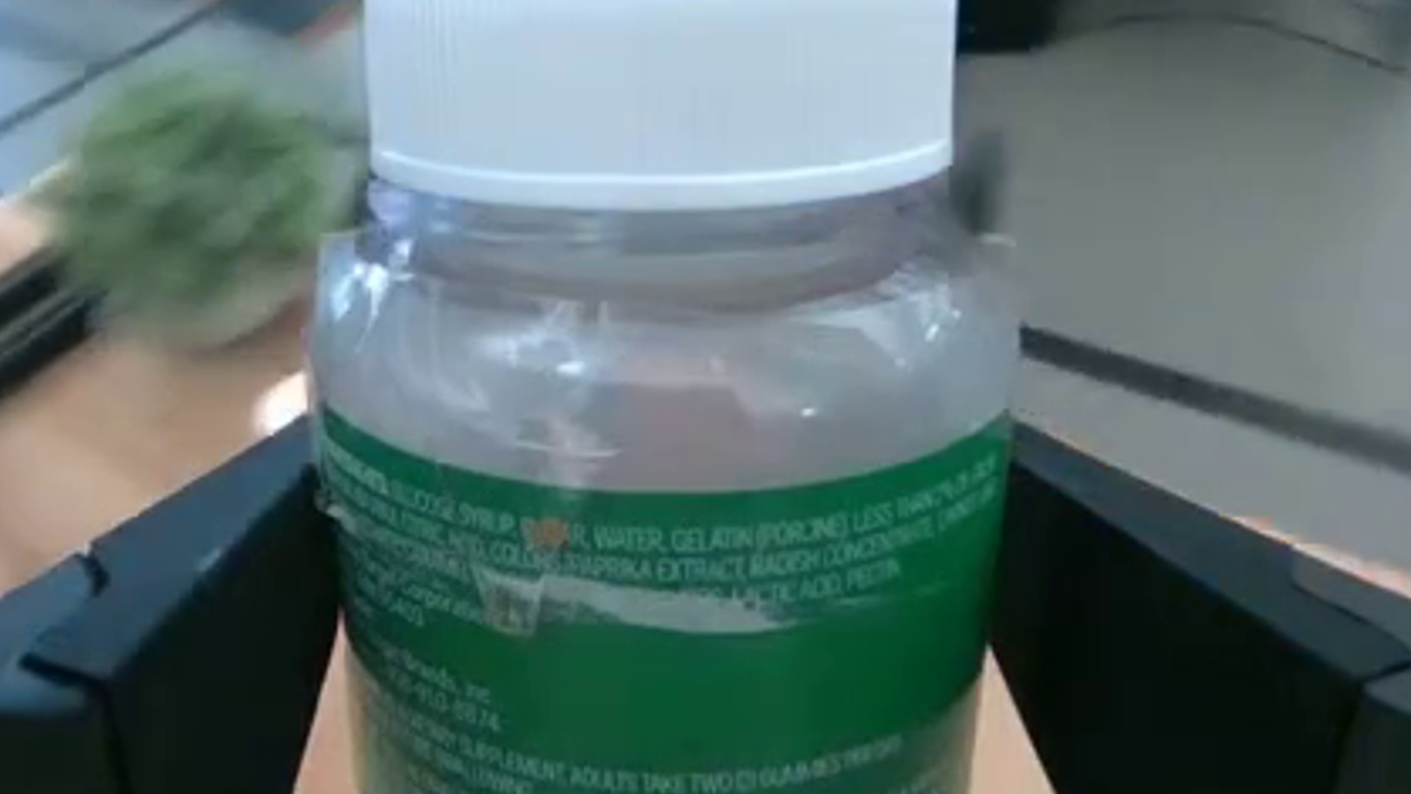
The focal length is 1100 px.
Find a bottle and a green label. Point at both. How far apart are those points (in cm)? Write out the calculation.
Bottle: at (663, 349), depth: about 7.6 cm
Green label: at (663, 667), depth: about 7.7 cm
Offset in the image plane: about 2.2 cm
Depth offset = 7.7 - 7.6 = 0.1 cm
Total distance = sqrt(offset in the image plane^2 + depth offset^2) = sqrt(2.2^2 + 0.1^2) = 2.2 cm
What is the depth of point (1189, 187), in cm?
191.7
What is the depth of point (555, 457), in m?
0.076
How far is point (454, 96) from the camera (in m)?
0.079
